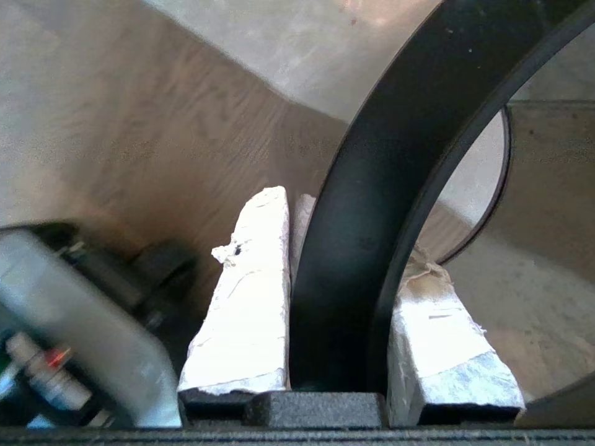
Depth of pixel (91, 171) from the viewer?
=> 73.9 centimetres
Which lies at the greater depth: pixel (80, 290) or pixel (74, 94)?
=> pixel (74, 94)
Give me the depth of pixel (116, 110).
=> 70.3 centimetres
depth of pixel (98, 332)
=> 45.4 centimetres
